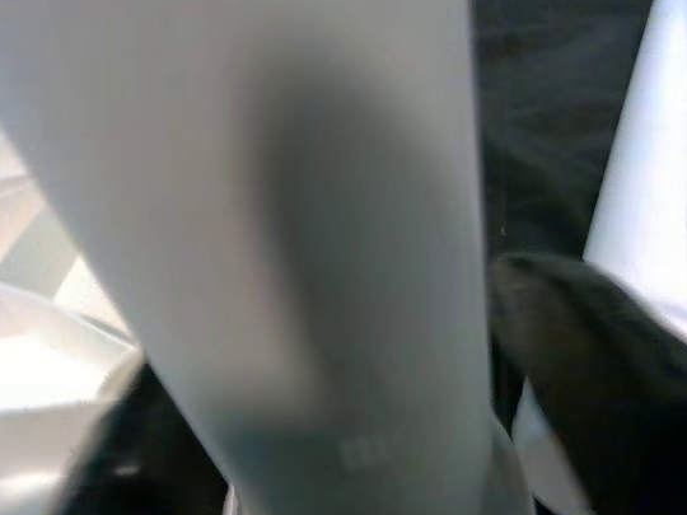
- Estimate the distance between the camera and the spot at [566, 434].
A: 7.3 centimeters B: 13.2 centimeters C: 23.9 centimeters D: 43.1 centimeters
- A: 7.3 centimeters
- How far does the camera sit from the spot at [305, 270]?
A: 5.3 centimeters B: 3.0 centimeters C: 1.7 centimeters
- A: 5.3 centimeters
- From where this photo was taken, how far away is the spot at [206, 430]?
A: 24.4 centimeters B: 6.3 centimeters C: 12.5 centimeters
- B: 6.3 centimeters
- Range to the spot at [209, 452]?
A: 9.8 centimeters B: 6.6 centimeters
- B: 6.6 centimeters
